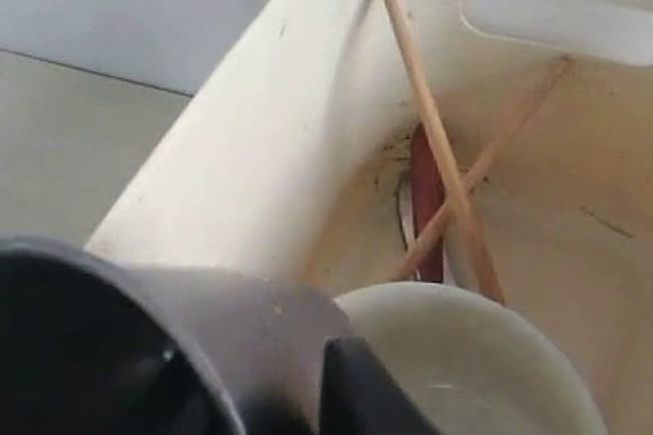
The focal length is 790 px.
[request] Check: the white basket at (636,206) lies to the left of the end effector? Reply YES or NO.
[reply] NO
[request] What is the forward (approach-axis) distance from the jaw tips to the white basket?
[reply] About 217 millimeters along the axis.
